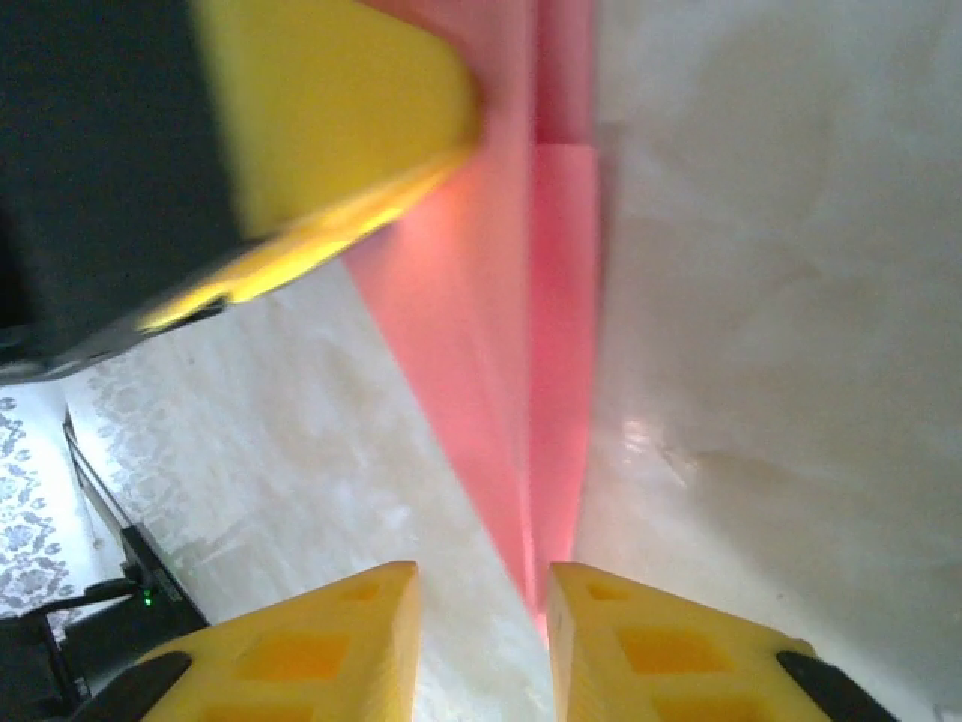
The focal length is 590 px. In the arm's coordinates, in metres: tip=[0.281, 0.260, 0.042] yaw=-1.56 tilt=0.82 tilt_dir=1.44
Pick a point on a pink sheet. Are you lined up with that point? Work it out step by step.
Pink sheet: pixel (478, 285)
Going straight down, the gripper lands at: (603, 511)
Gap right in the image ≈ -0.033 m
Gap up in the image ≈ 0.039 m
Image right, in the arm's axes = (cos(yaw), sin(yaw)) = (cos(-1.56), sin(-1.56)) = (0.011, -1.000)
Image up, in the arm's axes = (-sin(yaw), cos(yaw)) = (1.000, 0.011)
Move = gap right · image right + gap up · image up = -0.033 · (0.011, -1.000) + 0.039 · (1.000, 0.011) = (0.039, 0.033) m
Goal = tip + move = (0.281, 0.260) + (0.039, 0.033) = (0.320, 0.293) m
Distance to move = √(0.039² + 0.033²) = 0.051 m
Lined up (within 0.02 m)? 0.051 ≥ 0.02, so no
